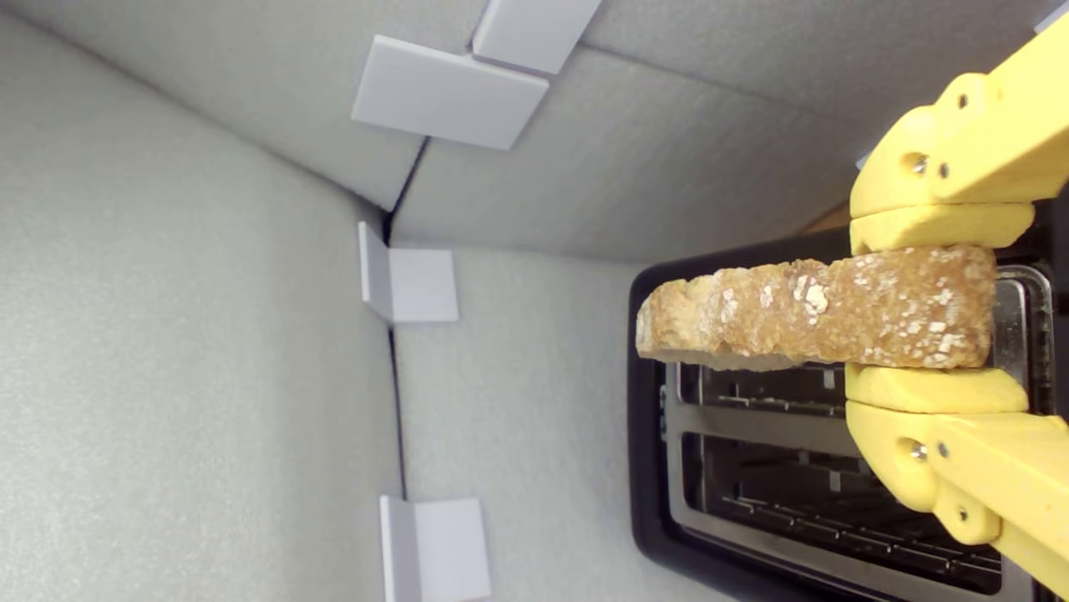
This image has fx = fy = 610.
Seen from the camera, the white block located at (432, 93) lies at a depth of forty-three centimetres.
The longest visible dimension of the white block located at (432, 93) is twelve centimetres.
